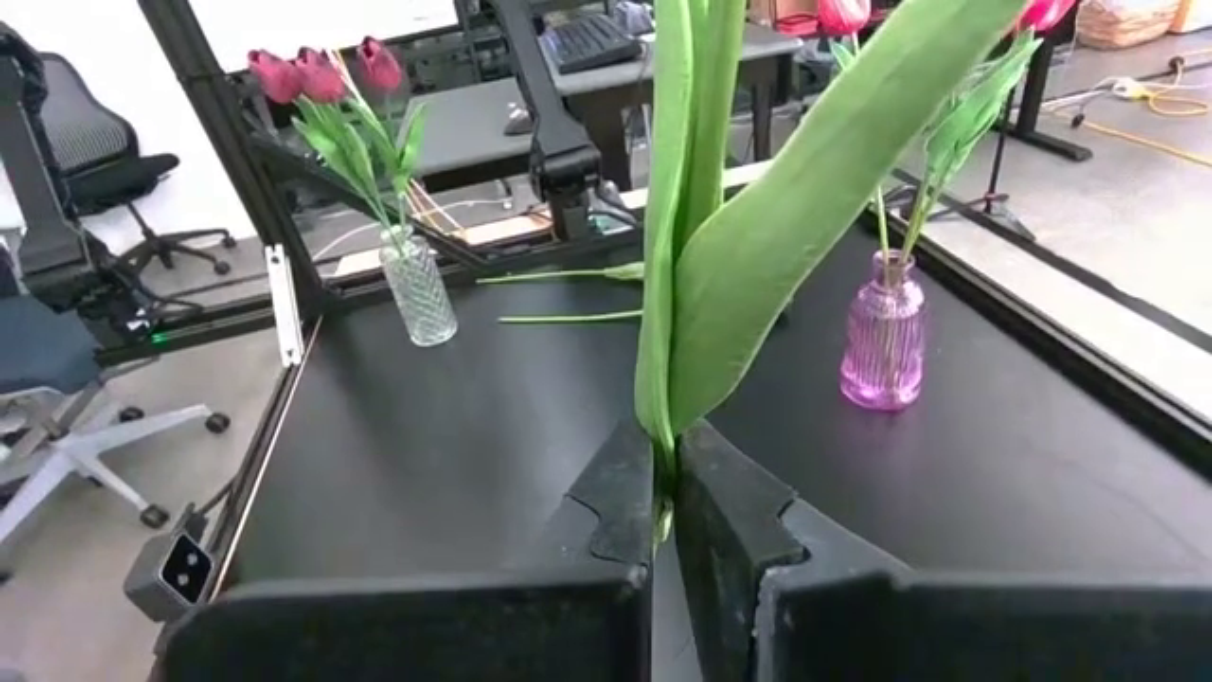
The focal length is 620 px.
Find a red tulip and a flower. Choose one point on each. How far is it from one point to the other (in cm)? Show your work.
Red tulip: pixel (322, 74), depth ~ 49.7 cm
Flower: pixel (275, 72), depth ~ 49.2 cm
Gap in the image plane ~ 3.6 cm
Depth gap = 49.7 - 49.2 = 0.5 cm
Straight-line distance = sqrt(gap in the image plane**2 + depth gap**2) = sqrt(3.6**2 + 0.5**2) = 3.6 cm
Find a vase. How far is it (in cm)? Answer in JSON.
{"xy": [885, 323], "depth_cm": 47.9}
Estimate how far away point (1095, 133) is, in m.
3.029
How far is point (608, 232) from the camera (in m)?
0.853
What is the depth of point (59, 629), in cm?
145.2
